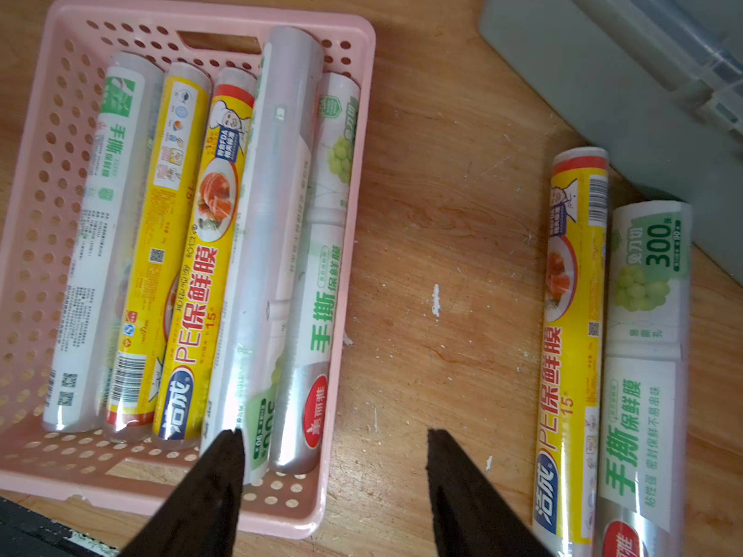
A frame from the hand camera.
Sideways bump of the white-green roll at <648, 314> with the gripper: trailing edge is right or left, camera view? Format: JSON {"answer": "left"}
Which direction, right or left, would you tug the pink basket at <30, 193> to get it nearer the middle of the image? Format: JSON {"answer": "right"}
